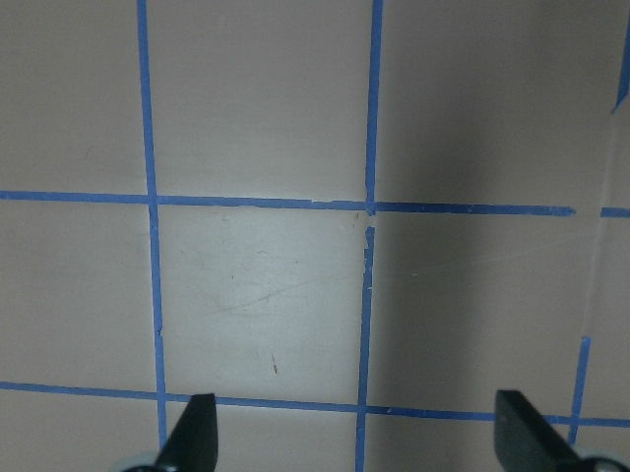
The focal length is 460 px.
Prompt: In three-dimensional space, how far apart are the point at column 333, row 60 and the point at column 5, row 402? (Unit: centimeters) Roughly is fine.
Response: 57 centimeters.

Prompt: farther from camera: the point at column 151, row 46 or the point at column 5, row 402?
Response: The point at column 5, row 402.

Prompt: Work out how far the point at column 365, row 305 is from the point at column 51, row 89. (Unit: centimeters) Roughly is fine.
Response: 41 centimeters.

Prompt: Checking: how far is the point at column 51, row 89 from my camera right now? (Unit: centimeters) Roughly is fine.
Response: 49 centimeters.

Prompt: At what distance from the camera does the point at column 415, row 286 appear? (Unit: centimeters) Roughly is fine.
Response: 50 centimeters.

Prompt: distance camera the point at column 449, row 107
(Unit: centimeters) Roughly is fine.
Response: 46 centimeters.

